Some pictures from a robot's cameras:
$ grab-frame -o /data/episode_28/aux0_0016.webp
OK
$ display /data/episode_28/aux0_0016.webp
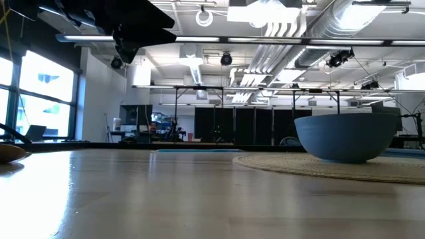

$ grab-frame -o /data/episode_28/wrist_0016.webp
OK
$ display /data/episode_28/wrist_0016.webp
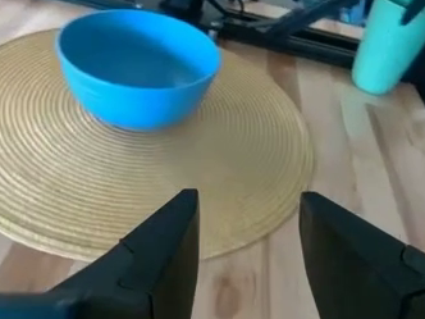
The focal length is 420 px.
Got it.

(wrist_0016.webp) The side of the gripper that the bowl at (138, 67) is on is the left.
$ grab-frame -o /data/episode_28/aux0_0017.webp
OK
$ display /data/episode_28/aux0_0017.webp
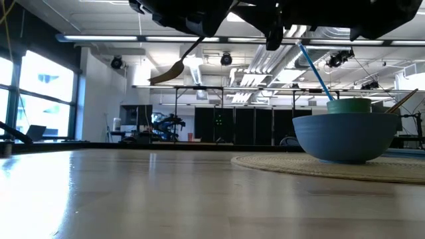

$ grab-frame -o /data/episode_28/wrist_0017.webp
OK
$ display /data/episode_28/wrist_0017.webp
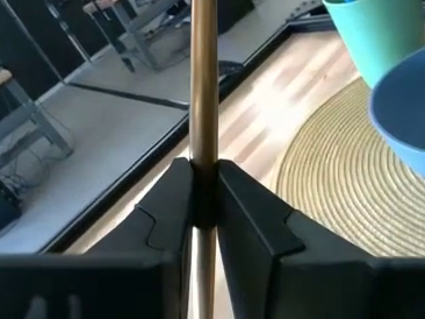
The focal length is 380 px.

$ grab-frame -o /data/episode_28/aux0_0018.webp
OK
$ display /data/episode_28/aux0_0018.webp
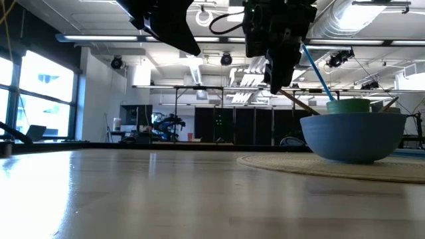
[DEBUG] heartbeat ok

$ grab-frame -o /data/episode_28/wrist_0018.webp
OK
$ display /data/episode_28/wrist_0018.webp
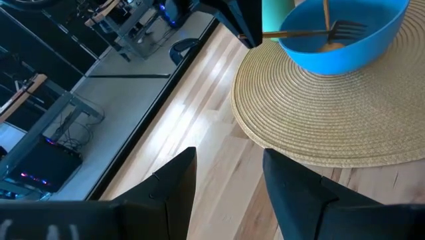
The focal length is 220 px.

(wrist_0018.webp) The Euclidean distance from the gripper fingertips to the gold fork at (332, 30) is 30.1 centimetres.
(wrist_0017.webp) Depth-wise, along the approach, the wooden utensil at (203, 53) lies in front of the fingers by 0.8 centimetres.
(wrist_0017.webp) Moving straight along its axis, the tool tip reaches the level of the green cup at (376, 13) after 26.0 centimetres.
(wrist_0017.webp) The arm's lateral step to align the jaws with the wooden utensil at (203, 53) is 0.2 centimetres left.
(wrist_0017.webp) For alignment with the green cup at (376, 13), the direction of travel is right.
